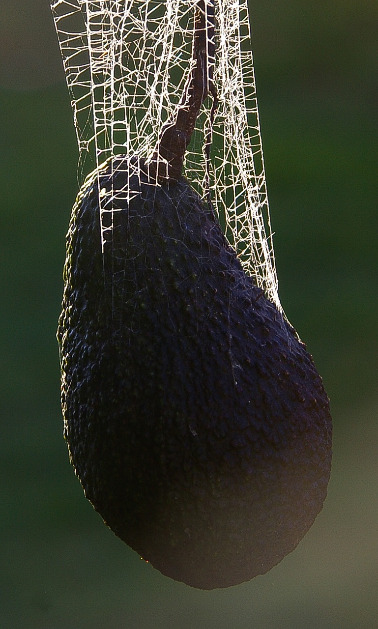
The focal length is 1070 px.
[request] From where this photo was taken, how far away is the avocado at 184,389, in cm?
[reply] 24.9 cm
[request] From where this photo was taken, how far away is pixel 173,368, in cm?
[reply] 25.0 cm
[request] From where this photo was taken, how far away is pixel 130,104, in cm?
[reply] 24.6 cm
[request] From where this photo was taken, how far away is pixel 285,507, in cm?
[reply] 25.8 cm
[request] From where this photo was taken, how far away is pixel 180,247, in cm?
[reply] 25.4 cm
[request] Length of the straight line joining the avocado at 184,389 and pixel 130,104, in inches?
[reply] 2.6 in
